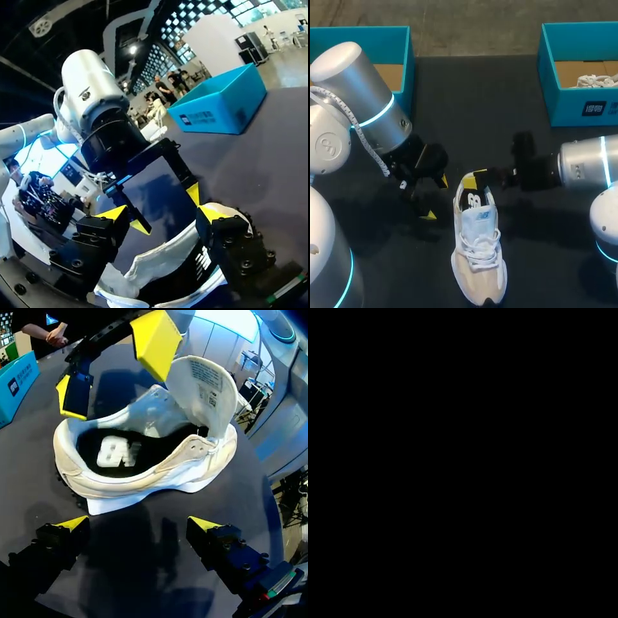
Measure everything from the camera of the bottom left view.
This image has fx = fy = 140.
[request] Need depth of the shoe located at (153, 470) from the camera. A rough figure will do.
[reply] Roughly 113 mm.
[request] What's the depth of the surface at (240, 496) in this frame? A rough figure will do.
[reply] 221 mm.
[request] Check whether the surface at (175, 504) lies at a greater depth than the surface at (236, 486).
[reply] Nope.
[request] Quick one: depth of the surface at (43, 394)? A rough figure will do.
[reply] That's 271 mm.
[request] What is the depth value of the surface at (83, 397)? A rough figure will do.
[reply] 86 mm or so.
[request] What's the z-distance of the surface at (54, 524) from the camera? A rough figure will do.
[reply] Roughly 143 mm from the viewpoint.
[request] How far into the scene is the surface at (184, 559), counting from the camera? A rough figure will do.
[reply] Depth: 156 mm.
